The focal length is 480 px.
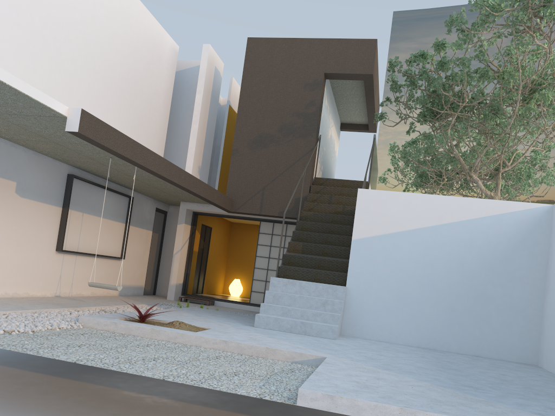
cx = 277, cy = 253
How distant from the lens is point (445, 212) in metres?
7.01

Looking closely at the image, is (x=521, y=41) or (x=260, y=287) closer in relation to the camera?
(x=521, y=41)

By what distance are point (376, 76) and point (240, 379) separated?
8.72 metres

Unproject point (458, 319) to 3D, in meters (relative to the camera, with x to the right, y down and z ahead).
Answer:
(2.60, 0.95, 6.85)

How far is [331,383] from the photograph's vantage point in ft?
11.8

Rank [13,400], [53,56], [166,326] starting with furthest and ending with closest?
[53,56] > [166,326] > [13,400]

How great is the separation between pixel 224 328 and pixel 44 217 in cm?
359

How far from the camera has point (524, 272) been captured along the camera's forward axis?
6.71 metres

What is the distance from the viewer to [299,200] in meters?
9.70

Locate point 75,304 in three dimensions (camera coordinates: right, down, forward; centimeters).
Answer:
(-302, 77, 715)

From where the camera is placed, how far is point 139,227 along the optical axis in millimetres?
10301

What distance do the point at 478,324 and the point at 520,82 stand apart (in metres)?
3.77

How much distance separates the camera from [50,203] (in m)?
7.56

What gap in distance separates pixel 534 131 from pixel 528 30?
344 centimetres

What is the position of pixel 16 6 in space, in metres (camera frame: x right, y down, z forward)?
(-3.54, -3.34, 6.49)

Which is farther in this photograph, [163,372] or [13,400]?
[13,400]

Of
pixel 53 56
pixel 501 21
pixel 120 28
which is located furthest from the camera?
pixel 501 21

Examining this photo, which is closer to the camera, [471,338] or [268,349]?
[268,349]

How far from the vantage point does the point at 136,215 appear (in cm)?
1012

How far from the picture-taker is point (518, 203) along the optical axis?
6796 mm

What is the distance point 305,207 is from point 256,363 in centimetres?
504

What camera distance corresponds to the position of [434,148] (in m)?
10.1

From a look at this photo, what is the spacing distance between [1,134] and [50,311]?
242cm
